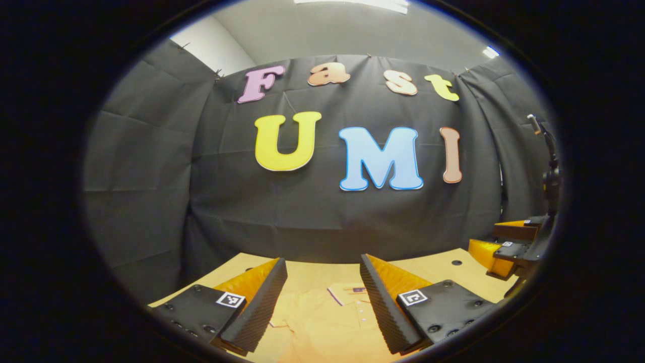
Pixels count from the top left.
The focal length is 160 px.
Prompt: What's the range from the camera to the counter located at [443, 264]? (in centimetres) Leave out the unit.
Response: 47.1

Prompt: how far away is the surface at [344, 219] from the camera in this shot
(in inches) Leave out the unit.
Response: 26.7

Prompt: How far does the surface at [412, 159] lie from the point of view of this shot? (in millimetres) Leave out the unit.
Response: 665

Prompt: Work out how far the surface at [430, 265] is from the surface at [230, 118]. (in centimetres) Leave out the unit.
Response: 145.0

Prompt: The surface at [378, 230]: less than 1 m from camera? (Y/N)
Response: Y

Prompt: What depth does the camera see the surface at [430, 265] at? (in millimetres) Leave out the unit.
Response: 501

